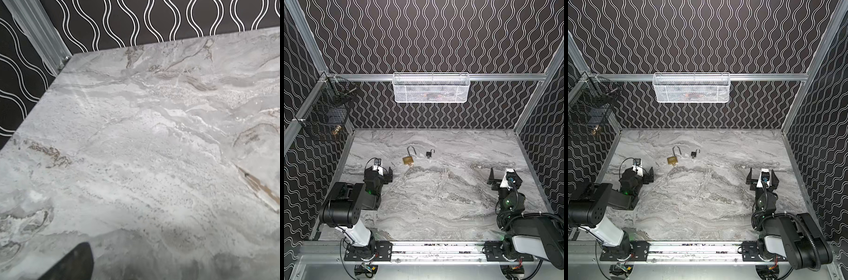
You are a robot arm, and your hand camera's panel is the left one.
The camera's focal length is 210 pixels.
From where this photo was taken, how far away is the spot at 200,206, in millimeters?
167

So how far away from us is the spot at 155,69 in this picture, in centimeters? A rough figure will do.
33

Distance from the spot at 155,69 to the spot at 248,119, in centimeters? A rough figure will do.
17

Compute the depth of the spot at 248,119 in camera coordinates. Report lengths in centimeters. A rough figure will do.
21

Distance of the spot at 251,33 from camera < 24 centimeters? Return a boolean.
false

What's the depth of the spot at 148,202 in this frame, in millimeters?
187

